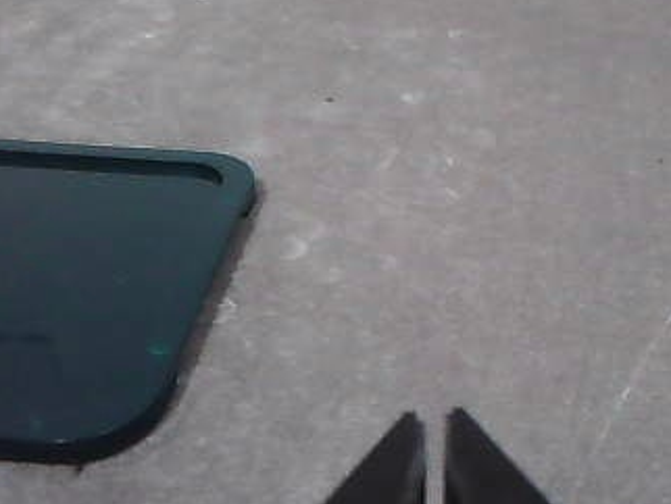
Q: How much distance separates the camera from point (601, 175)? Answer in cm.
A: 39.8 cm
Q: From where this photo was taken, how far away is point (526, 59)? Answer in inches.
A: 19.6 in
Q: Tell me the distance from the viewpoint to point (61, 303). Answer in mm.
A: 327 mm
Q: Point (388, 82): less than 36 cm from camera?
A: no
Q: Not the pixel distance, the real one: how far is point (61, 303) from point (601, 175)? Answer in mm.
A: 224 mm
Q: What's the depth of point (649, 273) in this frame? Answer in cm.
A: 34.0 cm
